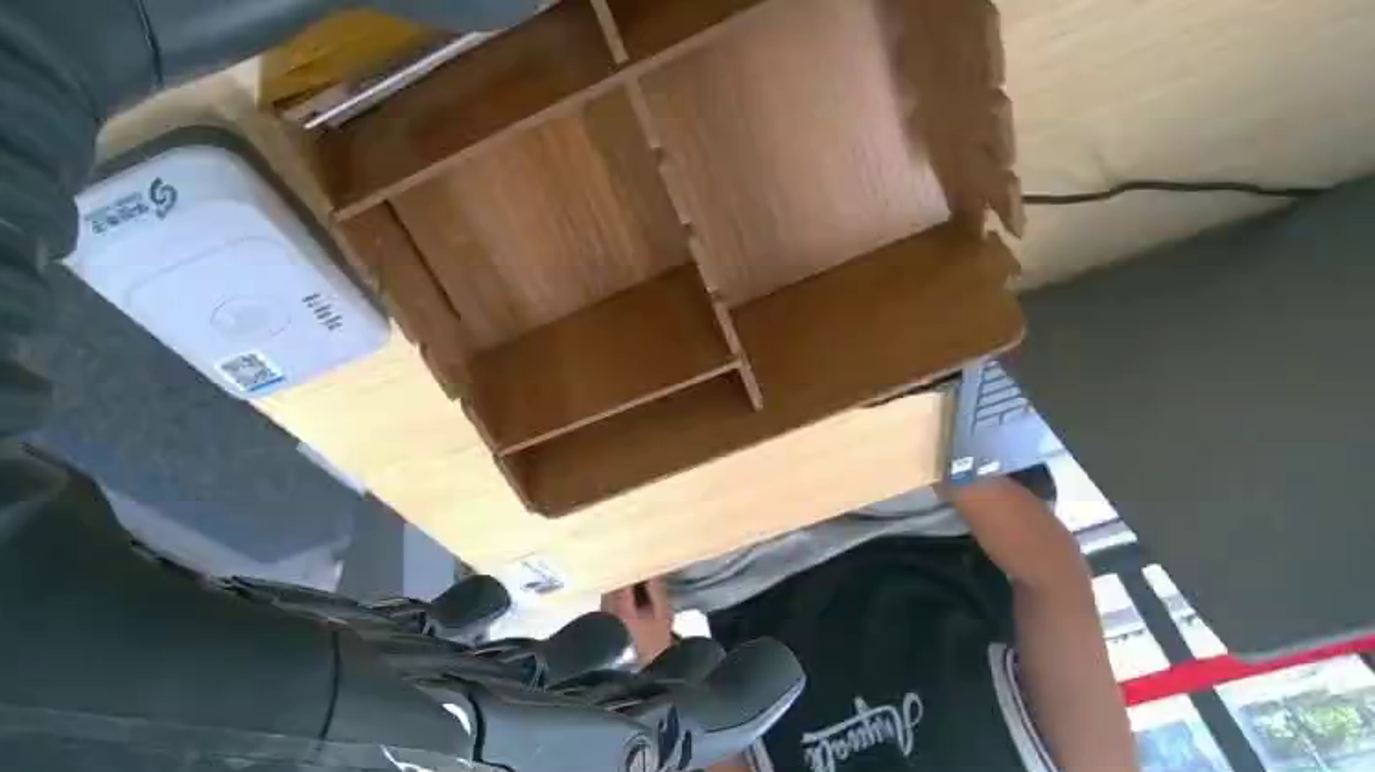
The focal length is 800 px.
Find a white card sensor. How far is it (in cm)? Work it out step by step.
Location: (227, 277)
Edges: (119, 159), (305, 381)
Apparent size = √((305 − 119)² + (381 − 159)²) = 290 px
Actual size ≈ 12.2 cm
Distance from the camera = focal length × actual size ÷ apparent size = 800 × 12.2 ÷ 290 = 33.7 cm
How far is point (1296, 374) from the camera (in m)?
0.363
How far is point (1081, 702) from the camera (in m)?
0.726
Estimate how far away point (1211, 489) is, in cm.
34.0
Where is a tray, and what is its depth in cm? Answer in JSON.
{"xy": [918, 332], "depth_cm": 27.8}
